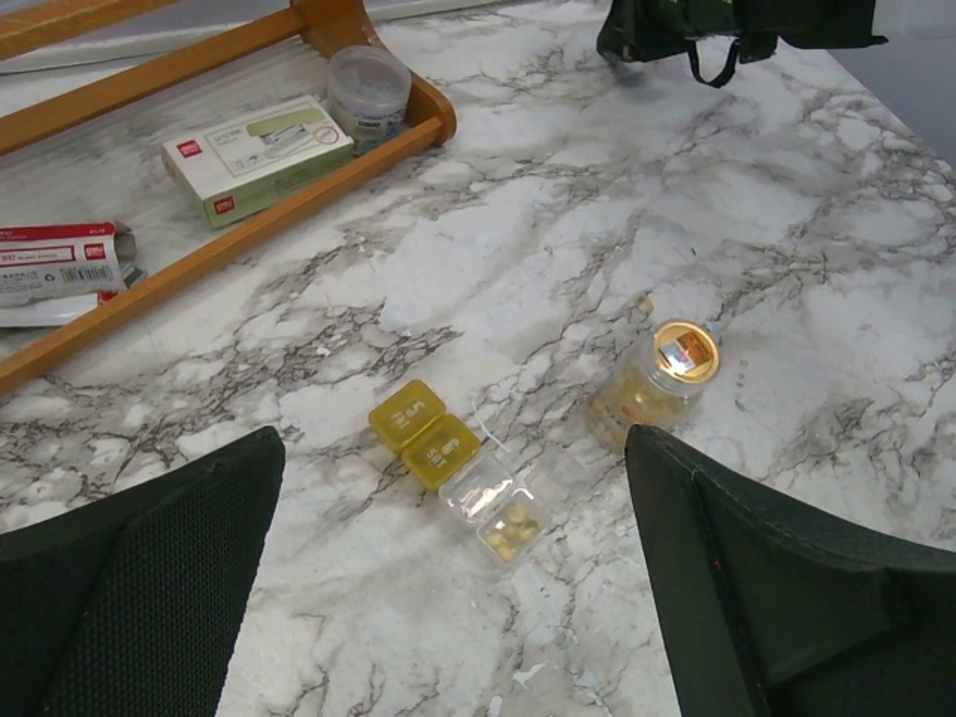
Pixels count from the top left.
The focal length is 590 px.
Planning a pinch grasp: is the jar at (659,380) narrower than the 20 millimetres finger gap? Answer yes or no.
no

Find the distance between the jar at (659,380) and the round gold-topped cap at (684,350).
20 millimetres

